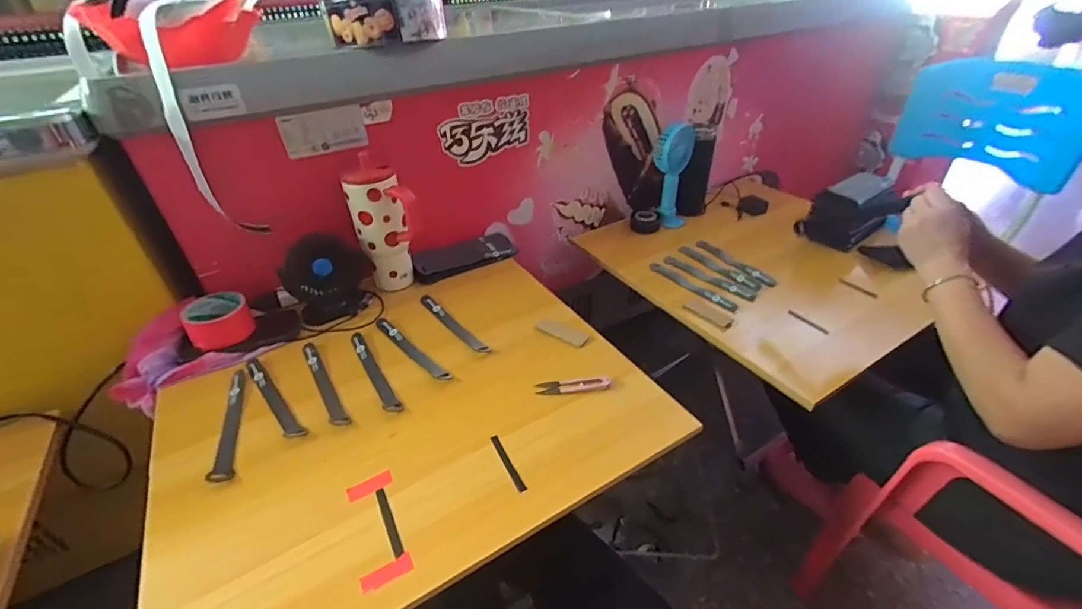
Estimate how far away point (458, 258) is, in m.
0.880
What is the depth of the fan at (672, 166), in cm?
102.1
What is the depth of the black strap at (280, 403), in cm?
64.1
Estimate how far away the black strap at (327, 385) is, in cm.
66.1
